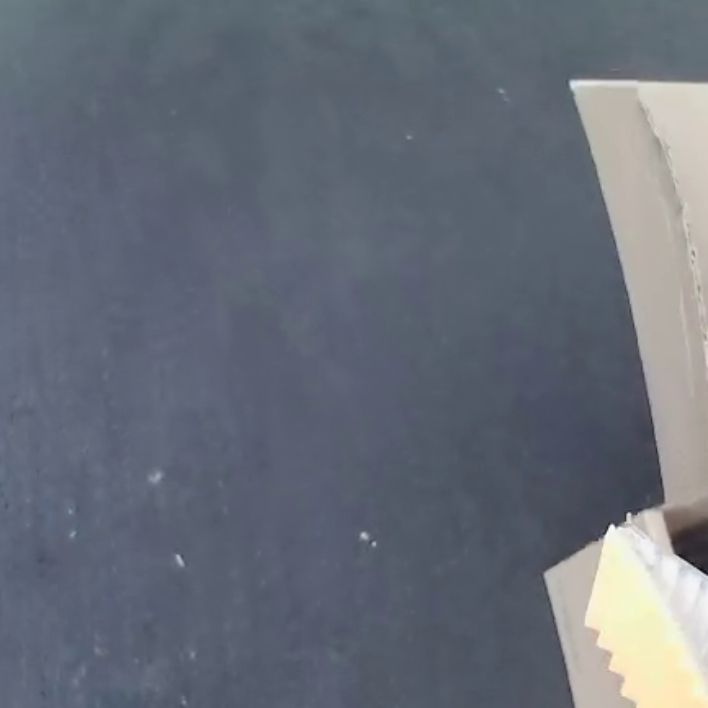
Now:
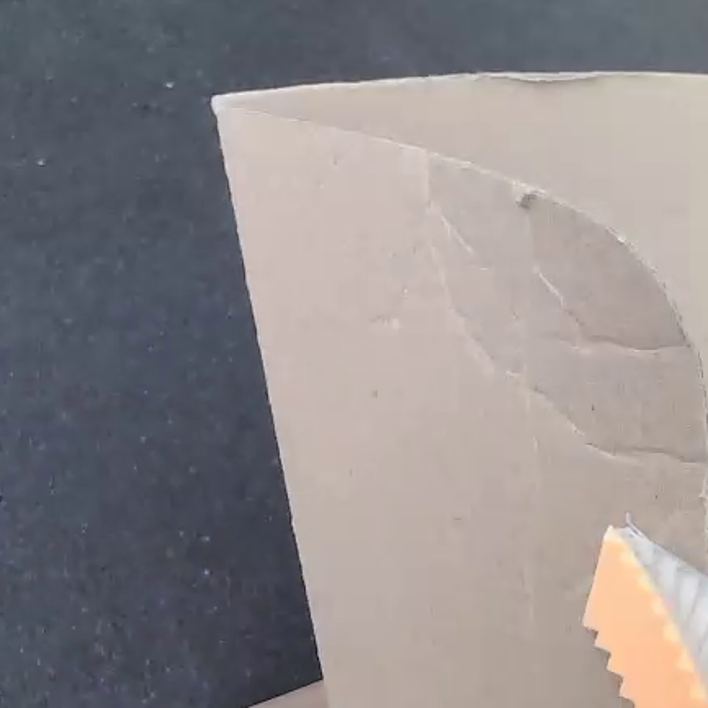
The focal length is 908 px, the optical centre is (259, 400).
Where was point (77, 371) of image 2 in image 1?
[451, 300]
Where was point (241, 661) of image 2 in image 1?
[570, 530]
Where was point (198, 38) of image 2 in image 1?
[520, 62]
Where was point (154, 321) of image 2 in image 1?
[507, 269]
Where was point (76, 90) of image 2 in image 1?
[432, 93]
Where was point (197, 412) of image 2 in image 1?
[541, 339]
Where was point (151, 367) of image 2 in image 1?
[506, 302]
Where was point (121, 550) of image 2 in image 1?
[485, 435]
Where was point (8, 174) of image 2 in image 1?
[387, 149]
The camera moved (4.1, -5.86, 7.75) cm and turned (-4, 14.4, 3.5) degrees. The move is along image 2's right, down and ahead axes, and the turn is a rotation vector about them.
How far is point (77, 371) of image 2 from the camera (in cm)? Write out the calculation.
In image 1: (451, 300)
Lens distortion: small
Corrected for the turn = (451, 300) rotated by (4, -14.4, -3.5) degrees = (212, 233)
Parallax in y = 233 − 371 = -138 px
Pixels from centre = 233 − 400 = -167 px
Depth = (focal length × move down − pixels from centre × move ahead) / parallax = (908 × (-5.86) − (-167) × 7.75) / (-138) = (-5320.88 − (-1294.25)) / (-138) = -4026.63 / (-138) = 29.2 cm
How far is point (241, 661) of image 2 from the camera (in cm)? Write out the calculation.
In image 1: (570, 530)
Lens distortion: too large to triangulate
Estimated depth ≈ 26.7 cm
